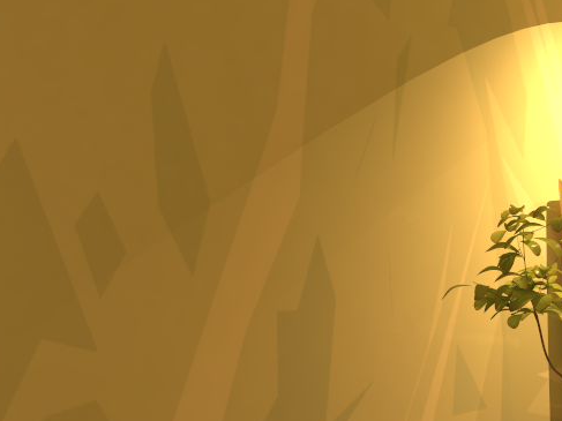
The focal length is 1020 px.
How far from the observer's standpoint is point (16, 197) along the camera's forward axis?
228 cm

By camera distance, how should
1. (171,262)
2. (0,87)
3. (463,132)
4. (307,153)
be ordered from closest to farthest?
(0,87) < (171,262) < (307,153) < (463,132)

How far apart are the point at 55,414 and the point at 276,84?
936mm

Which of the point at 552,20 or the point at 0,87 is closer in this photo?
the point at 0,87

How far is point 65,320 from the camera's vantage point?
232cm

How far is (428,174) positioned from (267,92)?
526 mm

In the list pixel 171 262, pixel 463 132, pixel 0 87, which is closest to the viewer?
pixel 0 87

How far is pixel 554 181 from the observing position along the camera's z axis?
298cm

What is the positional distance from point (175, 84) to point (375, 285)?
0.74 meters

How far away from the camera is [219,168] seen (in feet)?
8.19

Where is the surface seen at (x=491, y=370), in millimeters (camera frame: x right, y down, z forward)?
(584, 445, 2845)

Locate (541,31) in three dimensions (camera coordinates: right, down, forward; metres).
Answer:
(0.78, -0.53, 2.98)

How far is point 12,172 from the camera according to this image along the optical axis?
2279 mm

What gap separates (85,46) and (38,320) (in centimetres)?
62

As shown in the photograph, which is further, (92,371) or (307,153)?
(307,153)

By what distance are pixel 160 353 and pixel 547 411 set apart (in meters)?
1.18

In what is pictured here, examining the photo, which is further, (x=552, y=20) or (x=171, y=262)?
(x=552, y=20)

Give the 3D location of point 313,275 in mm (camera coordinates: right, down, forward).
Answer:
(83, 162, 2603)

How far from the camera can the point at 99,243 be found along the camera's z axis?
2.36 meters

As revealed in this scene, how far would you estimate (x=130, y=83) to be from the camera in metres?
2.40

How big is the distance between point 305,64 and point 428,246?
0.60 m

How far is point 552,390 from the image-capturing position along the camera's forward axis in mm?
2942

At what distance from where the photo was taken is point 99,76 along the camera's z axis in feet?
7.78
